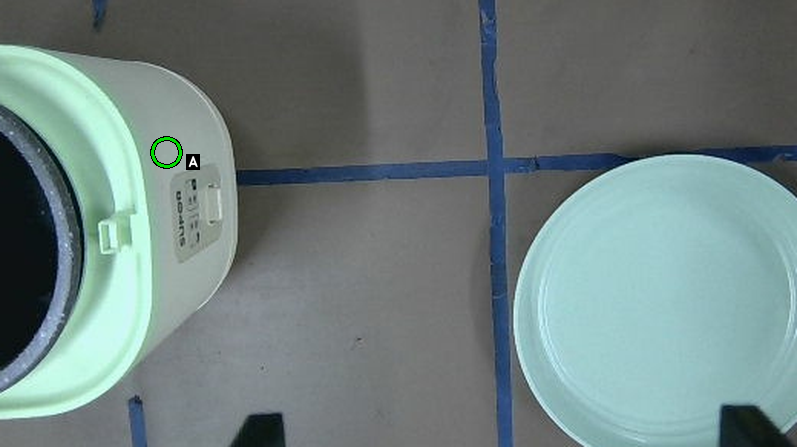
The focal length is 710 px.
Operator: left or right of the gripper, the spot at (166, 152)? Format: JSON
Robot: {"result": "left"}
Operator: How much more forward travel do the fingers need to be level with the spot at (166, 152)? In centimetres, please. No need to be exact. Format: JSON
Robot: {"result_cm": 18}
